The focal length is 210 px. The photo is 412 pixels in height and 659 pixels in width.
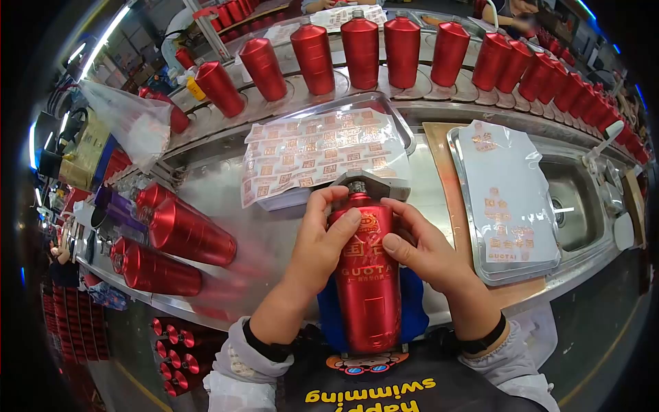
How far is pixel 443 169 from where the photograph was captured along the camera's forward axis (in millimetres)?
394

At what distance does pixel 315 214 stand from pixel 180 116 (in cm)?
70.0

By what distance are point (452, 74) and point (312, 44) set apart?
1.202 ft

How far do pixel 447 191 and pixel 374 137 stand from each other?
176 mm

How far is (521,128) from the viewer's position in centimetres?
40.2

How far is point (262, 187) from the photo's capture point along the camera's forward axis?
1.157 feet

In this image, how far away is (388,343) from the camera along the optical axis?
0.217 metres

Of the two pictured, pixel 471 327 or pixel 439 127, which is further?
pixel 439 127

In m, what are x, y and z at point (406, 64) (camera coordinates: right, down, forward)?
(0.160, -0.366, 0.395)

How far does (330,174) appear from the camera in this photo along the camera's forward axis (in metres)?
0.334

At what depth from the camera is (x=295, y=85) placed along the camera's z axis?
51.2 centimetres

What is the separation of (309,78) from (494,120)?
0.492m

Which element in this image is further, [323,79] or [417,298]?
[323,79]

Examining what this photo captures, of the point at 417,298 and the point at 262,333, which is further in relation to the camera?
the point at 417,298

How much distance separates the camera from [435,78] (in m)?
0.437

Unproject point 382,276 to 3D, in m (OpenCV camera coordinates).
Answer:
(0.046, 0.065, 0.223)

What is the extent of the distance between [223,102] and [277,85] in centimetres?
15.4

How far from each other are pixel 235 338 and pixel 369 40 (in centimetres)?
58.7

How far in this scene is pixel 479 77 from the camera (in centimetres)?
40.5

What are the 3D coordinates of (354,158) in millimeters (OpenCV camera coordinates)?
(24, -101, 354)

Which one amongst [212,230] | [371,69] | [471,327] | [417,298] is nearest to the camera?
[471,327]

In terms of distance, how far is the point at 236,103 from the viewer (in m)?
0.483

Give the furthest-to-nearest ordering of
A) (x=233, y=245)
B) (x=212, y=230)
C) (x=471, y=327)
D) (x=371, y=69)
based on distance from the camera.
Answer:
(x=371, y=69) → (x=233, y=245) → (x=212, y=230) → (x=471, y=327)
